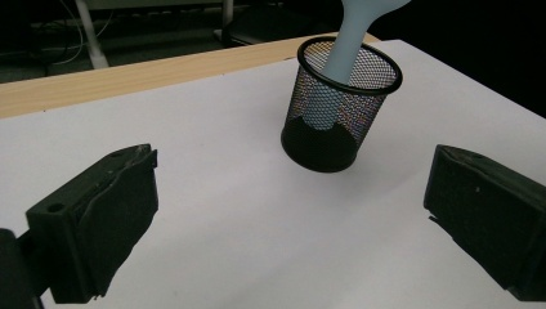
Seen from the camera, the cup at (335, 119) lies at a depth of 23.1 cm.
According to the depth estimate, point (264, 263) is 20.7 cm from the camera.
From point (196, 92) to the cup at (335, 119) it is 18.6 cm.
